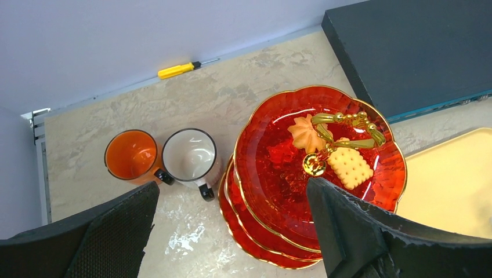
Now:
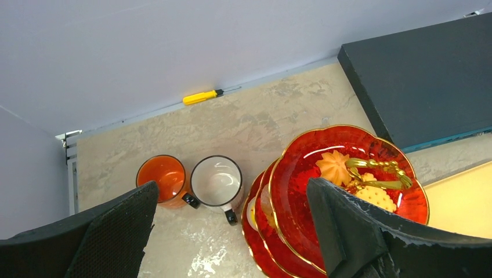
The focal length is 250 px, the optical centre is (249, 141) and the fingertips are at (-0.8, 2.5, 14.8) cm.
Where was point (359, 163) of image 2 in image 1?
[325, 118]
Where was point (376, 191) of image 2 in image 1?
[352, 156]
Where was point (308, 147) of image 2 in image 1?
[278, 111]
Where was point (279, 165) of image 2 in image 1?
[246, 132]
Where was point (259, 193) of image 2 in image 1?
[231, 165]
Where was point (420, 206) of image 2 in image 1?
[397, 170]
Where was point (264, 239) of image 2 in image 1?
[237, 213]
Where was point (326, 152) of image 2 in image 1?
[299, 117]
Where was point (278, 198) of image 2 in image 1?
[246, 168]
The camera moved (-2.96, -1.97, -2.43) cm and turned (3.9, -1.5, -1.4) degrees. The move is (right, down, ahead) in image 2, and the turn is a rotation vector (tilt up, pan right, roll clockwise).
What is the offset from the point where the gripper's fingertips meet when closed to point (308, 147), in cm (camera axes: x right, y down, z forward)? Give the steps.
Same point in image 1: (278, 111)
Lens distortion: small
With the camera's turn undone = (278, 111) rotated by (-3.9, 1.5, 1.4) degrees = (285, 129)
Shift in x = 285 − 308 = -23 px
Pixels from centre = 285 − 249 = 36 px
Depth = (focal length × move right − pixels from centre × move ahead) / shift = (250 × (-2.96) − 36 × (-2.43)) / (-23) = (-740 − (-87.48)) / (-23) = -652.52 / (-23) = 28.4 cm
Right of the camera = (x − centre x) × depth / focal length = (308 − 249) × 28.4 / 250 = 6.7 cm
Down from the camera = (y − centre y) × depth / focal length = (147 − 141) × 28.4 / 250 = 0.7 cm
From the fingertips = (right, down, depth) − fingertips = (6.7, 0.7, 28.4) − (-0.8, 2.5, 14.8) = (7.5, -1.8, 13.6) cm
Between the fingers? no
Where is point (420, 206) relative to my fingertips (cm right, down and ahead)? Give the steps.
Same point in image 1: (397, 170)
Lens distortion: small
With the camera's turn undone = (397, 170) rotated by (-3.9, 1.5, 1.4) degrees = (407, 192)
Shift in y = 192 − 206 = -14 px
Pixels from centre = 192 − 141 = 51 px
Depth = (focal length × move down − pixels from centre × move ahead) / shift = (250 × (-1.97) − 51 × (-2.43)) / (-14) = (-492.5 − (-123.93)) / (-14) = -368.57 / (-14) = 26.3 cm
Right of the camera ≈ 18.2 cm
Down from the camera ≈ 6.9 cm
From the fingertips = (right, down, depth) − fingertips = (18.2, 6.9, 26.3) − (-0.8, 2.5, 14.8) = (19.0, 4.4, 11.5) cm
Between the fingers? no
